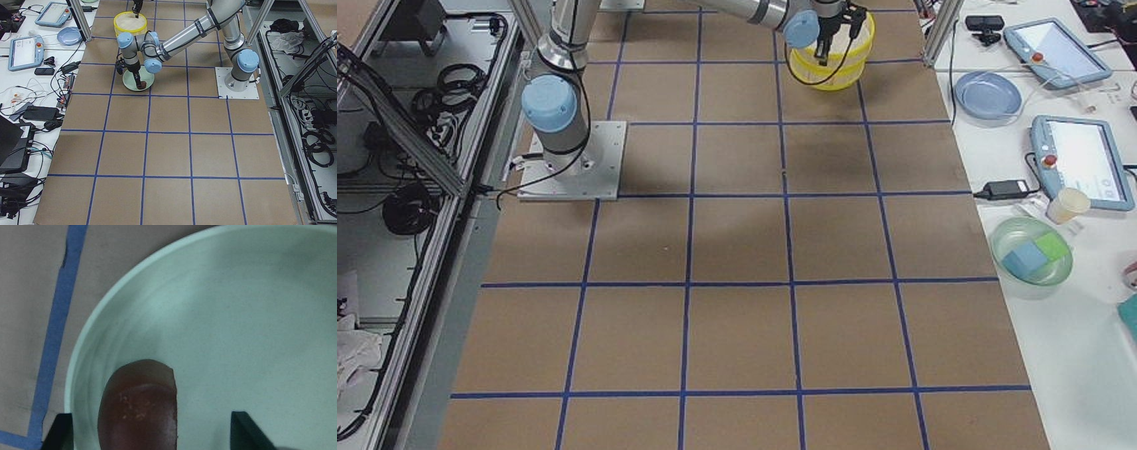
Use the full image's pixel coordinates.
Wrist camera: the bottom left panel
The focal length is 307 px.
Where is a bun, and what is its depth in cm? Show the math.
Pixel: (138, 415)
Edges: (98, 415), (176, 415)
Span in the image = 176 - 98 = 78 px
Real span ~ 4.0 cm
Distance from the camera = focal length * real span / span in the image = 307 * 4.0 / 78 = 15.7 cm
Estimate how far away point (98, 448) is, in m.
0.181
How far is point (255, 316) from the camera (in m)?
0.166
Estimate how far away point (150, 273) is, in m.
0.149
